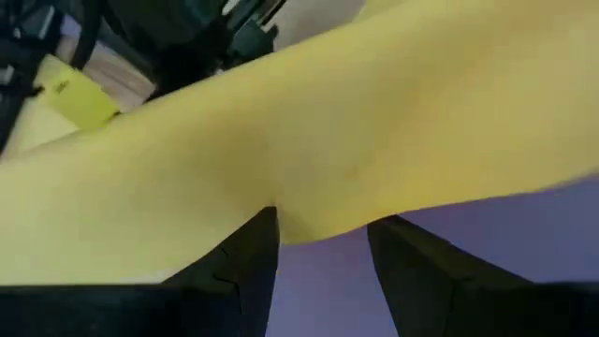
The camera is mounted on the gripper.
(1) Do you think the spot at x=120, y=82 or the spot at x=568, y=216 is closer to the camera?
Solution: Should be the spot at x=568, y=216.
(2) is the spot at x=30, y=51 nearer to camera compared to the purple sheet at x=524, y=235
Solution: No.
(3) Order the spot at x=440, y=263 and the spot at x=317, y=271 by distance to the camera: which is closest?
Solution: The spot at x=440, y=263 is the nearer one.
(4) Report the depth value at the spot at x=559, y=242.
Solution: The camera is 13.6 centimeters from the spot at x=559, y=242.
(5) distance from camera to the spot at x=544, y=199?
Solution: Maybe 14.2 centimeters.
